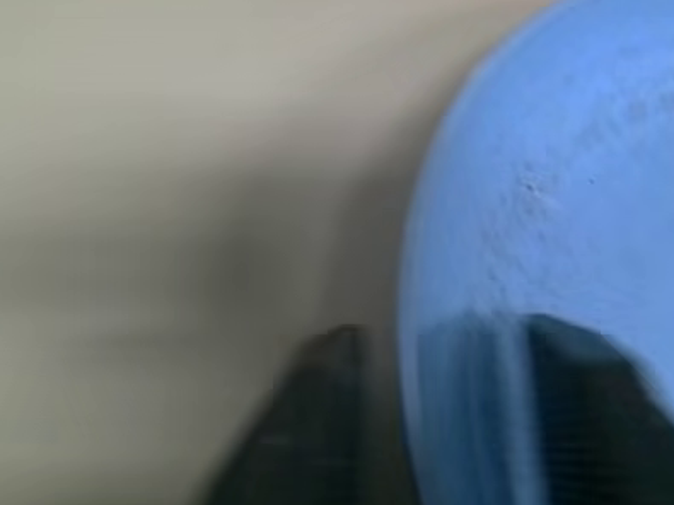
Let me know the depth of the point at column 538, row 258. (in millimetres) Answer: 119
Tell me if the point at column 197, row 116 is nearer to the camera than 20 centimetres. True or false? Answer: True.
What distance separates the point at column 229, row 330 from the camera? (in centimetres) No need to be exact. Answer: 11
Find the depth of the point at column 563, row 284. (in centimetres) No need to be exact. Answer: 12
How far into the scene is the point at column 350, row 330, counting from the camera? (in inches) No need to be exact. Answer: 3
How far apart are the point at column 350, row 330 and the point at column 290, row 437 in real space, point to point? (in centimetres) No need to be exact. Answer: 2
